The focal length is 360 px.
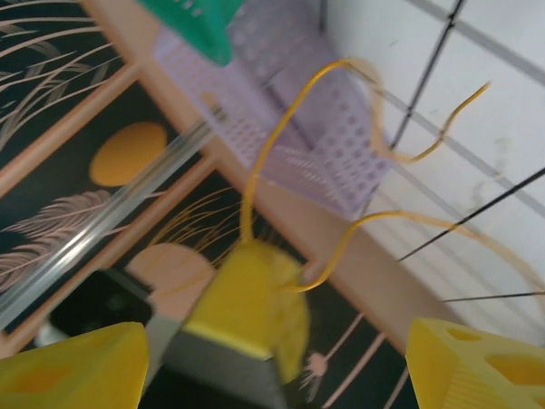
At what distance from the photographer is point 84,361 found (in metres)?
0.069

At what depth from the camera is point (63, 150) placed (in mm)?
629

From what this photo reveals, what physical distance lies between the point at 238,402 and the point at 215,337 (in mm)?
41

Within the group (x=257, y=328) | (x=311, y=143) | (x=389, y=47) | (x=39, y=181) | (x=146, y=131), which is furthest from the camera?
(x=146, y=131)

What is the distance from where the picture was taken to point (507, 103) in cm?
22.0

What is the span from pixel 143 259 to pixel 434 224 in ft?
2.054

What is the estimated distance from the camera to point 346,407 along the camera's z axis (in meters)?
0.674

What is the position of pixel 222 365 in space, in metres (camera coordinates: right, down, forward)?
(-0.020, 0.064, 0.140)

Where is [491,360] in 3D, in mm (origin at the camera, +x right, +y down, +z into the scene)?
(43, 30, 70)

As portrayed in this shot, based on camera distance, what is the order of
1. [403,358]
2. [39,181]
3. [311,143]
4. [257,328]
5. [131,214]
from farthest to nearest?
[131,214] > [403,358] > [39,181] > [311,143] > [257,328]

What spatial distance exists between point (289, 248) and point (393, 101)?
0.503 meters

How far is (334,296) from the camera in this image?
2.403 feet

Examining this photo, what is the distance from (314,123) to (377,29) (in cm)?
8.9

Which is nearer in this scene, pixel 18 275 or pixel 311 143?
pixel 311 143

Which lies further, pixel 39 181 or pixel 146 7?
pixel 39 181

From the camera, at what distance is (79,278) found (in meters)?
0.811

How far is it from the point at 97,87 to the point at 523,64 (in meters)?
0.596

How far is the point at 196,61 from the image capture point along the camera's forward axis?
568 millimetres

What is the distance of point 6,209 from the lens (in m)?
0.629

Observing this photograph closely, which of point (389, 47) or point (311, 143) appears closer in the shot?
point (389, 47)

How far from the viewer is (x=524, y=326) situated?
44.5cm

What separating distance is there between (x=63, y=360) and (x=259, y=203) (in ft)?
2.424

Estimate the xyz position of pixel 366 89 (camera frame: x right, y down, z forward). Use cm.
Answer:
(8.5, -10.4, 32.5)
